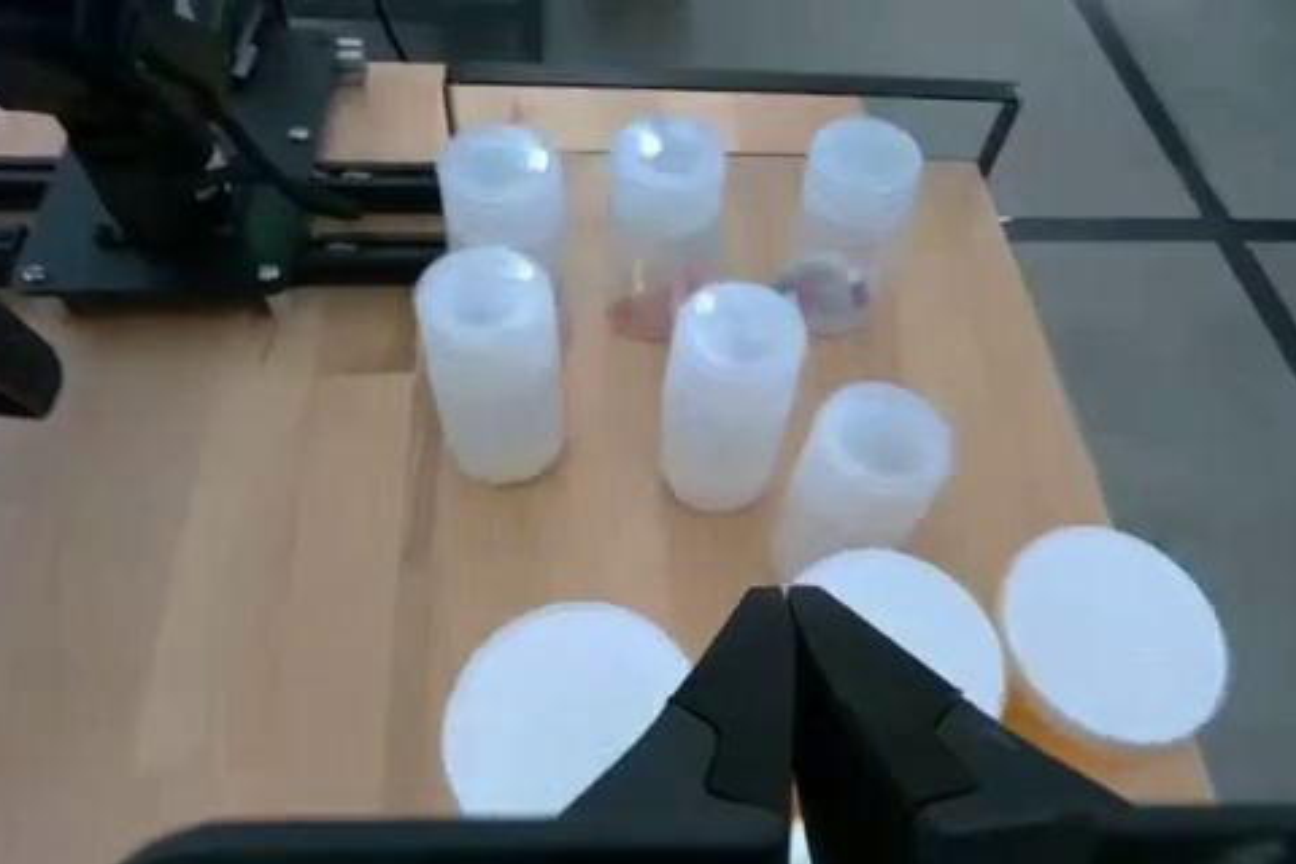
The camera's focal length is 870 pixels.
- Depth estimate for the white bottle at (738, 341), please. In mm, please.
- about 210 millimetres
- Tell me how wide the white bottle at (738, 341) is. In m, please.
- about 0.032 metres
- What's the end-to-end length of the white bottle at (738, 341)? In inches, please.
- about 2.5 inches
